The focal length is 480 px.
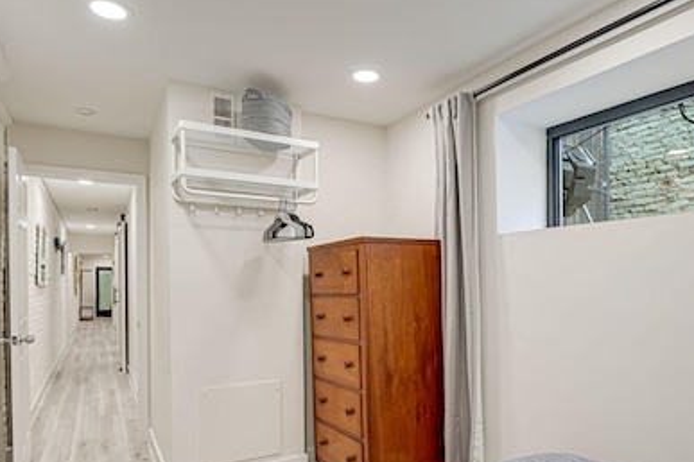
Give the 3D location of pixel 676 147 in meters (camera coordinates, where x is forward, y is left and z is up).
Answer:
(2.30, -1.60, 0.39)

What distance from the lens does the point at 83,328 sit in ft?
42.0

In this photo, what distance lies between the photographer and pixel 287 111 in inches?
123

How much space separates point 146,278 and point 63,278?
17.8 ft

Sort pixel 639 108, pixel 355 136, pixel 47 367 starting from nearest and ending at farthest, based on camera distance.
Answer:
pixel 639 108 < pixel 355 136 < pixel 47 367

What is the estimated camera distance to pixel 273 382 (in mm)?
3108

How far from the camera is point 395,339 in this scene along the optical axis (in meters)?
2.74

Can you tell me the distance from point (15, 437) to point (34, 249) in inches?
91.5

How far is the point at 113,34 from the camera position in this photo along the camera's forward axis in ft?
8.19

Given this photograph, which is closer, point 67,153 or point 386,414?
point 386,414

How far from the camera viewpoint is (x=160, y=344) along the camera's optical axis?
3.36 metres

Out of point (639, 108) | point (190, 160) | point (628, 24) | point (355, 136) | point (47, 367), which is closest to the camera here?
point (628, 24)

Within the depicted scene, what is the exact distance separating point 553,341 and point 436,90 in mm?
1718

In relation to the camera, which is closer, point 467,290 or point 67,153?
point 467,290

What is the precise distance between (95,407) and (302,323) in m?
3.14

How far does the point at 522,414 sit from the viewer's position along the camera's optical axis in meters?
2.45

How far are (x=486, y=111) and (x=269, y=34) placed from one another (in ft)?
4.18

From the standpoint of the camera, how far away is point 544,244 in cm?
246

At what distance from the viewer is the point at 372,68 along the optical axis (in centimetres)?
284

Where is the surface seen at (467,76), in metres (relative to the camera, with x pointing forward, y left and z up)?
(2.94, -0.72, 0.90)

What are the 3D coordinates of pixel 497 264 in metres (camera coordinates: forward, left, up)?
(2.72, -0.87, -0.20)

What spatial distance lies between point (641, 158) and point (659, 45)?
66cm

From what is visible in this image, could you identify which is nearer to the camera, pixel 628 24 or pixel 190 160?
pixel 628 24
